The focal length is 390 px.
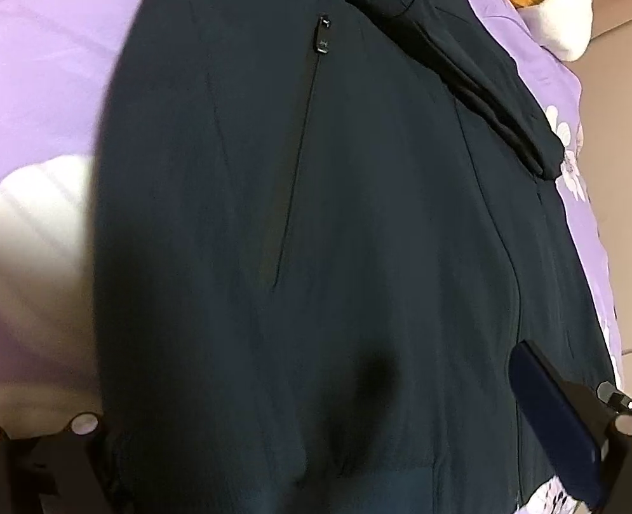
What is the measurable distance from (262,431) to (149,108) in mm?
104

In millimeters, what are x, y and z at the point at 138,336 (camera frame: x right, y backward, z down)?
(-46, -93, 21)

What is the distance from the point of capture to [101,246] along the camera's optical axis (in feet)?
0.31

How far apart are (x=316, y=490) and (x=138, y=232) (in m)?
0.10

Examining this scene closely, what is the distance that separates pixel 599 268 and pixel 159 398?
2.663 feet

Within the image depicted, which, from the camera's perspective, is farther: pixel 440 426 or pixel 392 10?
pixel 392 10

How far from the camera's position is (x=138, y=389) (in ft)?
0.29

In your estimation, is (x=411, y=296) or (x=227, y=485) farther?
(x=411, y=296)

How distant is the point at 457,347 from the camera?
183 millimetres

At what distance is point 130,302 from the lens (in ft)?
0.31

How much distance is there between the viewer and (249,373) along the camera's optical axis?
112mm

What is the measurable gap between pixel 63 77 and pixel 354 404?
15.2cm

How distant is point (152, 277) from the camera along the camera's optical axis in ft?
0.33

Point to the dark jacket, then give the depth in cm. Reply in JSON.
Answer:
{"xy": [292, 211], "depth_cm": 14.1}

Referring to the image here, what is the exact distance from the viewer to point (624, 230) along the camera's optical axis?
0.98 m

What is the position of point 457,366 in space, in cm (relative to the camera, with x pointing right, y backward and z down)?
(6.9, -18.0, 5.6)

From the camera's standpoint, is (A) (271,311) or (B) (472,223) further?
(B) (472,223)

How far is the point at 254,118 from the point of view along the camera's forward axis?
141 millimetres
